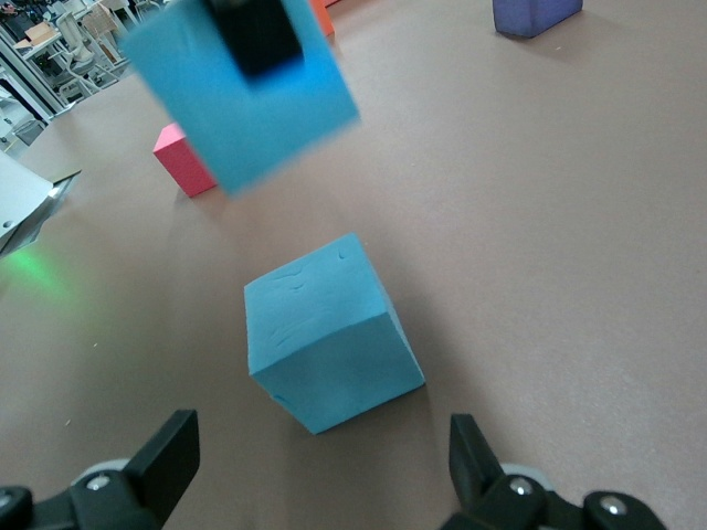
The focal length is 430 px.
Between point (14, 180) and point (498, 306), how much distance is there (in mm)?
683

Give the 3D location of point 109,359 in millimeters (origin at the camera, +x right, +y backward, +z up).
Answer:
(-186, -321, -70)

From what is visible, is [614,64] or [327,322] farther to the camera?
[614,64]

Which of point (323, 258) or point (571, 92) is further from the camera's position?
point (571, 92)

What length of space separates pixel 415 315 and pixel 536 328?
0.064 m

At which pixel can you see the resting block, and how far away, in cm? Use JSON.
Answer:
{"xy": [326, 331], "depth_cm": 17.5}

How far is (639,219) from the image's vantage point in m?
0.226

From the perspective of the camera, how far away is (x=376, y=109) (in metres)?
0.434

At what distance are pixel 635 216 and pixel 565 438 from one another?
131 mm

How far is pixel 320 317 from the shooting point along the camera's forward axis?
0.182m

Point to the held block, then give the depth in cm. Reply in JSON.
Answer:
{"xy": [239, 94], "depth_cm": 13.5}

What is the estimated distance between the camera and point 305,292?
19.8cm

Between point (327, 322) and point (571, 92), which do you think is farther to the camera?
point (571, 92)

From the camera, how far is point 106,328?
1.152 ft

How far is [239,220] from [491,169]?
0.727ft

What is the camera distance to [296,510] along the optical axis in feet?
0.626

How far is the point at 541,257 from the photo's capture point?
23.3cm

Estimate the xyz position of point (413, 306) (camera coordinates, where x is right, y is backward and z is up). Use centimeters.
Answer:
(3.3, -24.5, -2.3)

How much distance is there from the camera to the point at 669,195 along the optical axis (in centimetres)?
22.9
